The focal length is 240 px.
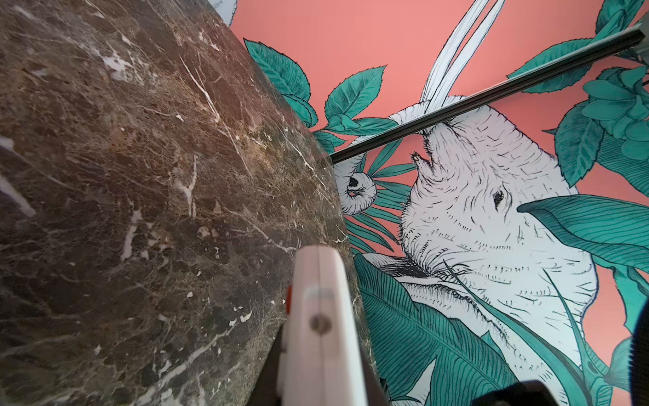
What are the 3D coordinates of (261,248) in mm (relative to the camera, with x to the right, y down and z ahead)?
(-90, 59, 335)

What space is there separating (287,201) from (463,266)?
23.61 inches

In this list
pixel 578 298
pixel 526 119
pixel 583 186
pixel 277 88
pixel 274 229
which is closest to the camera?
pixel 274 229

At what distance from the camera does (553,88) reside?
0.77 meters

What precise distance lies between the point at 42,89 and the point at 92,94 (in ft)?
0.10

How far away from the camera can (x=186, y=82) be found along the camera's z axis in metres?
0.28

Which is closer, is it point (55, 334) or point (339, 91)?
point (55, 334)

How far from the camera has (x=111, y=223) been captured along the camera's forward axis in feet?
0.55

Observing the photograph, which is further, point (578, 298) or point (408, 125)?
point (408, 125)

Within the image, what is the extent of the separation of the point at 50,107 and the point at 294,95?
0.57 metres

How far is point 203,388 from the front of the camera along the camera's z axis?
0.20 metres

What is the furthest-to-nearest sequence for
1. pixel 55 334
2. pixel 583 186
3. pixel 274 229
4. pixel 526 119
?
pixel 526 119 → pixel 583 186 → pixel 274 229 → pixel 55 334

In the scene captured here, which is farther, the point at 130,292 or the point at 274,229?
the point at 274,229

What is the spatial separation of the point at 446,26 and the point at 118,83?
2.262ft

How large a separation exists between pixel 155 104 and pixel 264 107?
0.869ft

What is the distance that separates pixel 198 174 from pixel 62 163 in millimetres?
115

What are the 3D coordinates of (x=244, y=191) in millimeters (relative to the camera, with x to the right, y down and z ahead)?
(-115, -16, 333)

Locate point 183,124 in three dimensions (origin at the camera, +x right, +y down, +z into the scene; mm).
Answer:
(-158, -82, 259)

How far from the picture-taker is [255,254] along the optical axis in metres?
0.32

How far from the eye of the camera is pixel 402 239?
828 millimetres

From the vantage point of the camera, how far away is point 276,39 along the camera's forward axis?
0.51 m

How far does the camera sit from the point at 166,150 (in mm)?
229

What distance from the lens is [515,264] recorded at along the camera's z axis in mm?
700
